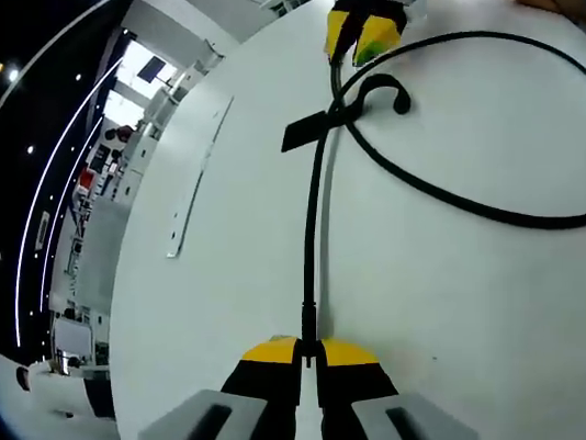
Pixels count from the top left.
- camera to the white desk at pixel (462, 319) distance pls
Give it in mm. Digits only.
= 79
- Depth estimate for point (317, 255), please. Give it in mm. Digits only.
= 144
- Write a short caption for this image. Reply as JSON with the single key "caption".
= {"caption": "Two grippers handling a black cable over a white table"}
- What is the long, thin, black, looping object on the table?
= A black cable
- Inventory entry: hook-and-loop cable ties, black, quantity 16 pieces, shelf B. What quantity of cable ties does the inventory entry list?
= The entry lists 16 pieces.
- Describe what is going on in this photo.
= A gripper with yellow and black fingertips holds the end of a black cable above a white tabletop, while another gripper is at the cable further away. A short black strap is attached to the cable, and a thin straight strip lies on the table to the left. The background shows a room with bright windows and lines of light on a dark ceiling, tilted on its side.
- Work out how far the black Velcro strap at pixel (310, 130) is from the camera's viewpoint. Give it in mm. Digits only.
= 193
